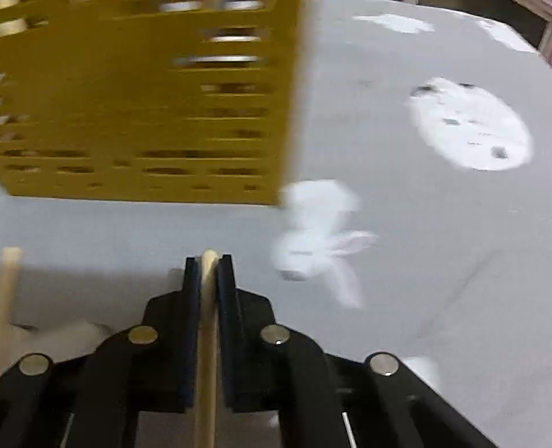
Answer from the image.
Distance from pixel (158, 406) to pixel (210, 91) in cm? A rough figure will do.
Answer: About 10 centimeters
How far does the camera sit from pixel (200, 95) in cm? A rough figure will do.
Answer: About 12 centimeters
Is pixel (165, 282) at less than 6.4 centimeters from the camera?
Answer: No
What margin of depth does pixel (385, 144) have over pixel (158, 406) in cm? A rough figure will do.
Answer: About 13 centimeters
Quick one: pixel (223, 42) nearer the lens than pixel (316, 27)?
Answer: Yes
What's the depth of pixel (210, 91) in this frame in cm? A rough figure will do.
Answer: About 12 centimeters
